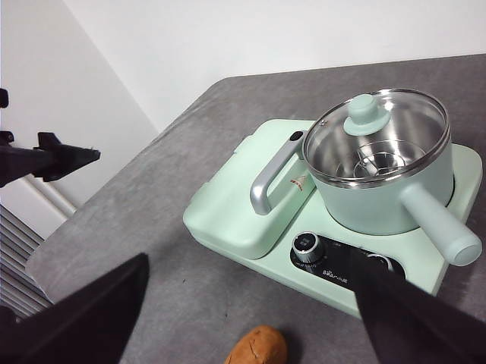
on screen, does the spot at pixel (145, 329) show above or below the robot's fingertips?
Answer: below
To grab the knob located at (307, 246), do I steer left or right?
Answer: right
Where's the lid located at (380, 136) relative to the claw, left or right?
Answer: right
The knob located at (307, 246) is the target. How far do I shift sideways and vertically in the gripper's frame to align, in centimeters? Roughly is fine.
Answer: right: 7 centimeters and down: 15 centimeters
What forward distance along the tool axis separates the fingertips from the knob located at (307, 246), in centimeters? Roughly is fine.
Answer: roughly 24 centimeters
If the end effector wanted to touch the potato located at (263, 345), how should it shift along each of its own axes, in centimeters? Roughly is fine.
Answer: right: 2 centimeters, down: 23 centimeters and forward: 18 centimeters
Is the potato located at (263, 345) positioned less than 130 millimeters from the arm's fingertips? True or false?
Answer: false
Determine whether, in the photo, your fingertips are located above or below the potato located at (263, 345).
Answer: above
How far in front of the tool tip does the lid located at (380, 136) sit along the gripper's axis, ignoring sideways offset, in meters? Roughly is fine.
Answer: roughly 0.27 meters
